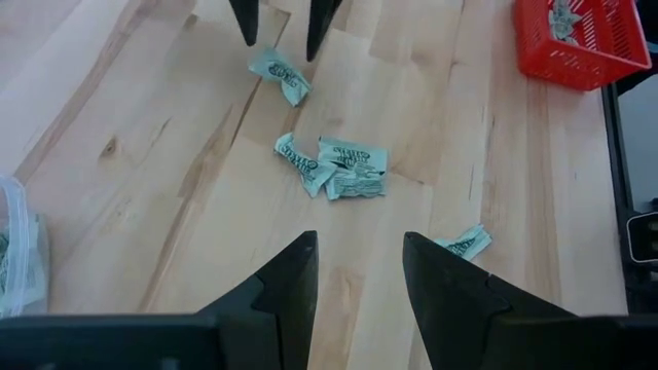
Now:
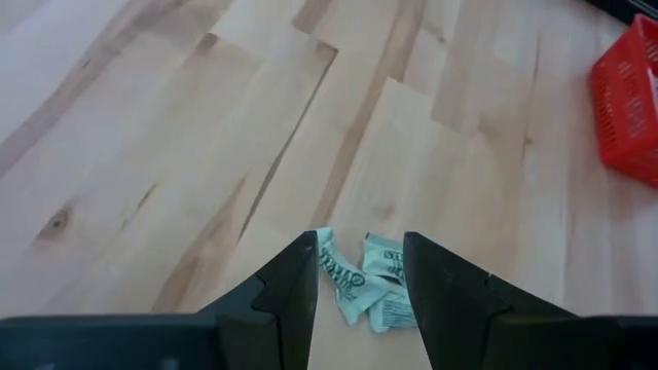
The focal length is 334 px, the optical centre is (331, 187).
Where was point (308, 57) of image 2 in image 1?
[268, 21]
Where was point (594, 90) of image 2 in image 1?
[517, 16]
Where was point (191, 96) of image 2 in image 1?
[185, 59]
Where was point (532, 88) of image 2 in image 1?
[459, 22]
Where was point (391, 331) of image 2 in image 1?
[342, 199]
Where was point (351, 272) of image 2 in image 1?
[307, 160]
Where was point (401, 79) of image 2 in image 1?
[344, 29]
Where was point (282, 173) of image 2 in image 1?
[255, 104]
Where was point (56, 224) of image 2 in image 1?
[109, 149]
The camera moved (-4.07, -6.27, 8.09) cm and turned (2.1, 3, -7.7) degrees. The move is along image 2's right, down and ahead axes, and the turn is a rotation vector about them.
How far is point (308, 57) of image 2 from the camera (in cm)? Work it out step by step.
Match in image 1: (268, 21)
Lens distortion: small
Corrected for the turn = (268, 21) rotated by (-2.1, -3, 7.7) degrees = (273, 26)
Shift in x = 273 − 308 = -35 px
Pixels from centre = 273 − 331 = -58 px
Depth = (focal length × move right − pixels from centre × move ahead) ÷ shift = (334 × (-4.07) − (-58) × 8.09) ÷ (-35) = (-1359.38 − (-469.22)) ÷ (-35) = -890.16 ÷ (-35) = 25.4 cm
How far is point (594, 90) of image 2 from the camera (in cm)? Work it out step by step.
Match in image 1: (517, 16)
Lens distortion: small
Corrected for the turn = (517, 16) rotated by (-2.1, -3, 7.7) degrees = (511, 60)
Shift in x = 511 − 594 = -83 px
Pixels from centre = 511 − 331 = 180 px
Depth = (focal length × move right − pixels from centre × move ahead) ÷ shift = (334 × (-4.07) − 180 × 8.09) ÷ (-83) = (-1359.38 − 1456.2) ÷ (-83) = -2815.58 ÷ (-83) = 33.9 cm
